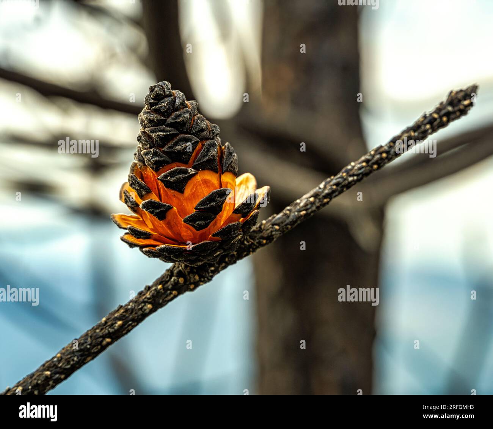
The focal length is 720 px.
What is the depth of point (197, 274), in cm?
26.3
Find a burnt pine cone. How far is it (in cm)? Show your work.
Pixel: (185, 185)
Edges: (160, 83), (203, 262)
Size in the image = √((203 - 160)² + (262 - 83)²) = 184 px
Physical size ≈ 6.2 cm
Distance from the camera = focal length · physical size / size in the image = 720 · 6.2 / 184 = 24.3 cm
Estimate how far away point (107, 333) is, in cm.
25.5
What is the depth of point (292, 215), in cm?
25.3
